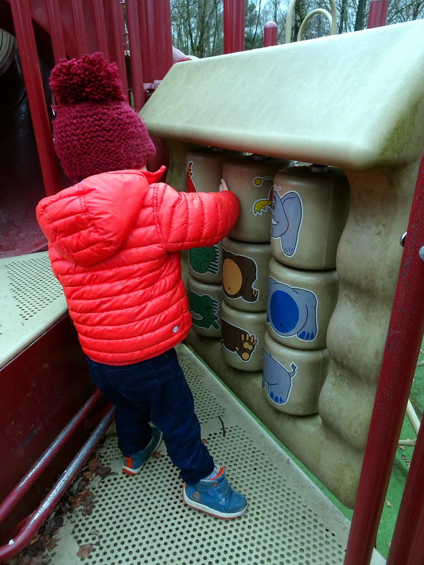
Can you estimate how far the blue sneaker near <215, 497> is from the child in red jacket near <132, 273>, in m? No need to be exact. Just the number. 0.53
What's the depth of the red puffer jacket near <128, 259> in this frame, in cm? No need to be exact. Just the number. 121
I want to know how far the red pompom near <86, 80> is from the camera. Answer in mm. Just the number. 1166
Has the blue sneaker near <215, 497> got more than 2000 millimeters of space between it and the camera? no
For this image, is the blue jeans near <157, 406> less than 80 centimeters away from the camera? no
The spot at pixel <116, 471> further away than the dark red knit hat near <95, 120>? yes
